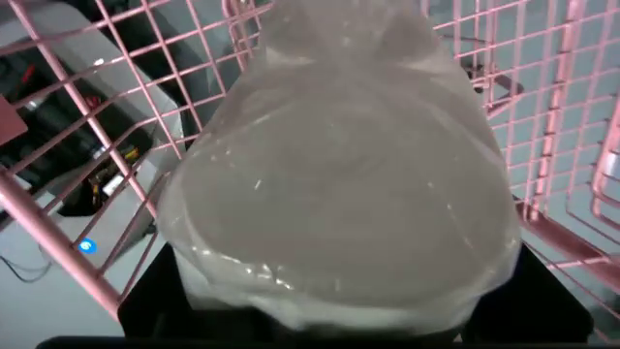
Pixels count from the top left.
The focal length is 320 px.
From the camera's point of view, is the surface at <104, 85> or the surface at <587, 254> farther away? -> the surface at <104, 85>
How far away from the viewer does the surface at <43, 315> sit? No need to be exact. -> 1114 mm
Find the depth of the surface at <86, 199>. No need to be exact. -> 799 mm
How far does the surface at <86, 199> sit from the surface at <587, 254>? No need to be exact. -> 944 mm
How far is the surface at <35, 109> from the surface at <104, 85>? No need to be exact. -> 168 mm
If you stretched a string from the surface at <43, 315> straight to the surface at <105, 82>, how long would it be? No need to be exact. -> 998 mm
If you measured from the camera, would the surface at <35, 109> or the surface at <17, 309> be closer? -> the surface at <35, 109>
